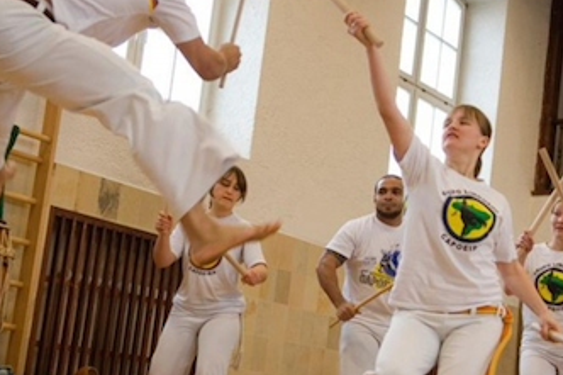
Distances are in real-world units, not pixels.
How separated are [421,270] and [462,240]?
0.19 metres

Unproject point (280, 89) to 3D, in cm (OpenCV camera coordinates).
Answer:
(-1, -84, 844)

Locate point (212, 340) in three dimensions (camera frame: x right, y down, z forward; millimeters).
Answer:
(-361, 802, 5096)

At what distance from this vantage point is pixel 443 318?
3.61 metres

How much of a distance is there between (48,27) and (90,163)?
14.9 ft

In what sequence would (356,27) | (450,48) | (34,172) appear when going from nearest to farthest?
(356,27) < (34,172) < (450,48)

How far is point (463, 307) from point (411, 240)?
0.33 m

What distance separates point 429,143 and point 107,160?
15.8 feet

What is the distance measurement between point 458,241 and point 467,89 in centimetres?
800

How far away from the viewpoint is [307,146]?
878cm

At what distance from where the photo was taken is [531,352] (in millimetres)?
5208

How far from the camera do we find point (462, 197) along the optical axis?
12.1ft

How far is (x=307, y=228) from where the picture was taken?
8.79 m

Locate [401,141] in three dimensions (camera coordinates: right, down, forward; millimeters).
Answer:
(440, -168, 3636)

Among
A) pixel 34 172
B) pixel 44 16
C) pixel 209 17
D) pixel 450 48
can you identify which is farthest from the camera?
pixel 450 48

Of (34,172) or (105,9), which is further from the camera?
(34,172)

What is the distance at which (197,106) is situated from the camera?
832 centimetres

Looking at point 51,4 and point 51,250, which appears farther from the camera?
point 51,250

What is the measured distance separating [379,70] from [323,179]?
213 inches

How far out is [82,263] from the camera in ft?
22.8

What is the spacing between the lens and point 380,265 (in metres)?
5.27

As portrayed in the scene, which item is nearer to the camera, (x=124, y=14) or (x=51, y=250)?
(x=124, y=14)

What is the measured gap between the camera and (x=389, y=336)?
363cm
